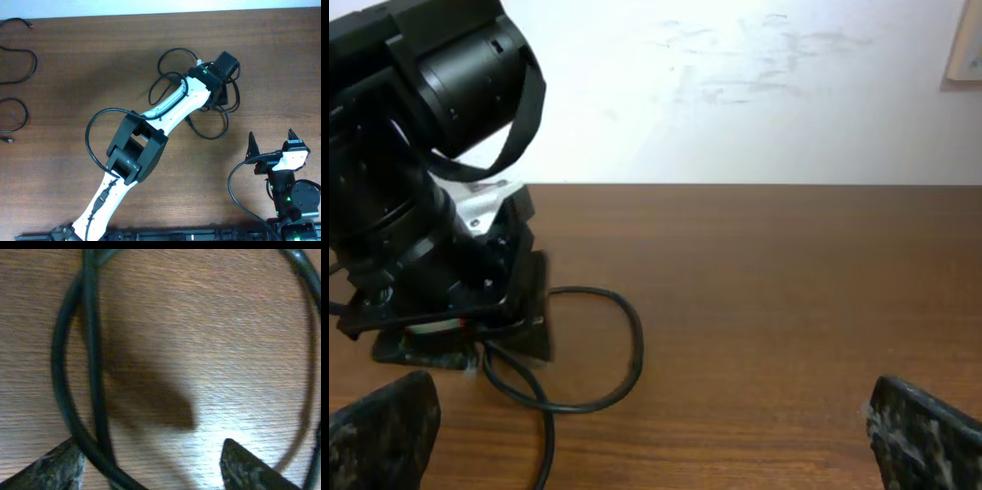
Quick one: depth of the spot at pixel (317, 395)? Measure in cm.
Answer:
approximately 12.3 cm
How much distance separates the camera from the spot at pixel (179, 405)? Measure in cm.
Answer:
approximately 10.7 cm
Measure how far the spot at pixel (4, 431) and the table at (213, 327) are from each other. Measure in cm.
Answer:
approximately 10.2 cm
